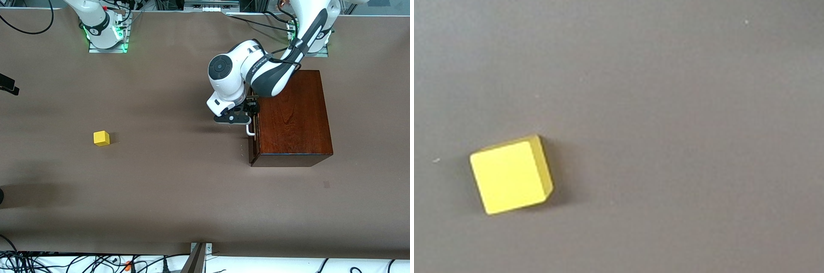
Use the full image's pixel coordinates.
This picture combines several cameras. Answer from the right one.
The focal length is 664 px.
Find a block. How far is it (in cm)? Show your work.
Position in the image: (512, 176)
Endpoints: (478, 186), (550, 166)
Apparent size = √((550 − 478)² + (186 − 166)²) = 75 px
True size ≈ 6.0 cm
Distance = focal length × true size / apparent size = 664 × 6.0 / 75 = 53.1 cm
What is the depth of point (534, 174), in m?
0.51
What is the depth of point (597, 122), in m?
0.55
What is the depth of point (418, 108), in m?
0.56
